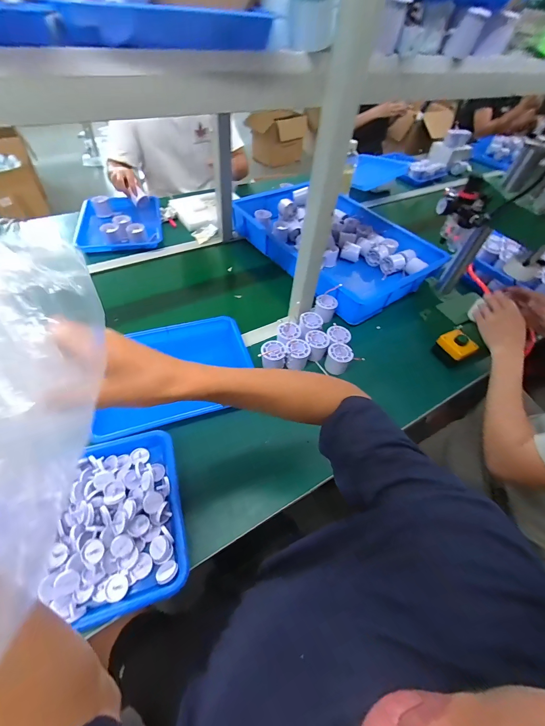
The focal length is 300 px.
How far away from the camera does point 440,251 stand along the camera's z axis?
92.0 centimetres

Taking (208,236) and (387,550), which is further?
(208,236)

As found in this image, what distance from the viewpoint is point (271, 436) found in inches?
23.25

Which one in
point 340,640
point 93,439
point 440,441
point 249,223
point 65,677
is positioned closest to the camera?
point 340,640

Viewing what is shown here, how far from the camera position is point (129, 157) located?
1186mm

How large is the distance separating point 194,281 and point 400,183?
1178 millimetres

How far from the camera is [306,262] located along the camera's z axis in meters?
0.650

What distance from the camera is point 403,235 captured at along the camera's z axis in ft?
3.419

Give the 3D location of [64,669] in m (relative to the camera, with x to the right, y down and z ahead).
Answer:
(-0.166, 0.244, 0.240)

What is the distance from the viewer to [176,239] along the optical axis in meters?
1.056

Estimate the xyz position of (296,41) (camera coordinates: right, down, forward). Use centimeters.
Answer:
(3.3, -44.4, 41.5)

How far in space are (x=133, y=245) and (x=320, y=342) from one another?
2.300 ft

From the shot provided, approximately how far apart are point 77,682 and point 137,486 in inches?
10.58

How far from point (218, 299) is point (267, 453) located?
0.778 metres

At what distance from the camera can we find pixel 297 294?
28.51 inches

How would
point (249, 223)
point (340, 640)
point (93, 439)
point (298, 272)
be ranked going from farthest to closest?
point (249, 223)
point (298, 272)
point (93, 439)
point (340, 640)

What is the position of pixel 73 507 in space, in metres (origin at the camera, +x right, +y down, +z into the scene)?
(-0.309, 0.225, 0.468)

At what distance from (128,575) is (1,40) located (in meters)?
0.628

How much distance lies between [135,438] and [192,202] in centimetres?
97.6

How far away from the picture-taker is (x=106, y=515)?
0.462 meters

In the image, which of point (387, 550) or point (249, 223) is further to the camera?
point (249, 223)

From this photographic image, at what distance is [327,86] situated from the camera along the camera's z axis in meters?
0.444

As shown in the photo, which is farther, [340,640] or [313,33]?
[313,33]
